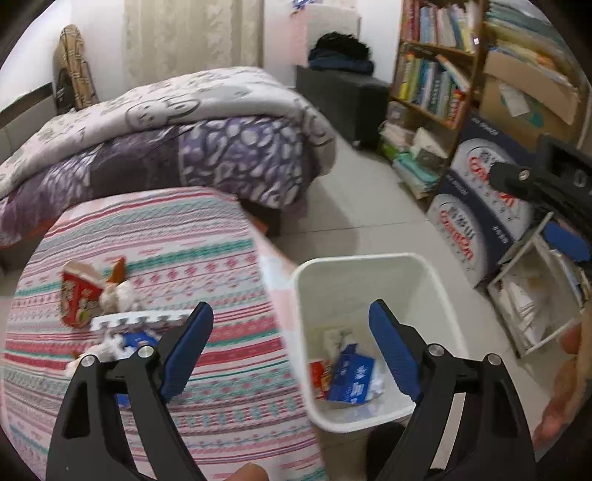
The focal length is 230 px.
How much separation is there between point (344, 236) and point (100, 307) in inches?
26.48

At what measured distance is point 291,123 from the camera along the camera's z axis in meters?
0.48

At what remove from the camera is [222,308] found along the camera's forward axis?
26.0 centimetres

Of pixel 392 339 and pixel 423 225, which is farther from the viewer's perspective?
pixel 423 225

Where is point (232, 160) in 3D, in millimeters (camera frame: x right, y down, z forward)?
(-125, -179, 447)

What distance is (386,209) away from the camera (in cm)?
83.0

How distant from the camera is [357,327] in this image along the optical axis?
0.47 m

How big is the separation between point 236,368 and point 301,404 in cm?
7.9

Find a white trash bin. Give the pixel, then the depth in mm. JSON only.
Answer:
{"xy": [374, 266], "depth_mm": 331}

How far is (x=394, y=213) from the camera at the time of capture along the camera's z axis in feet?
2.69

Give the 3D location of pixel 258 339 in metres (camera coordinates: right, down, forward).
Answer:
(-0.037, 0.105, 0.237)

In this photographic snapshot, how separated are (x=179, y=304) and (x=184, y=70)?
8.250 feet

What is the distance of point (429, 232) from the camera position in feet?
2.50

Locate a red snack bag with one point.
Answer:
(80, 296)

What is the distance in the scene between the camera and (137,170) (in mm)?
413

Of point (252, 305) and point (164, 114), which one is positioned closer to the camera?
point (252, 305)

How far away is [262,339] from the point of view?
23.8cm

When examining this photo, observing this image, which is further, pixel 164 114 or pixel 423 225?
pixel 423 225

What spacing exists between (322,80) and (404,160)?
0.92 m

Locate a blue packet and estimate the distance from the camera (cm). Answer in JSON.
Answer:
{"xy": [139, 339], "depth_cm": 20.4}
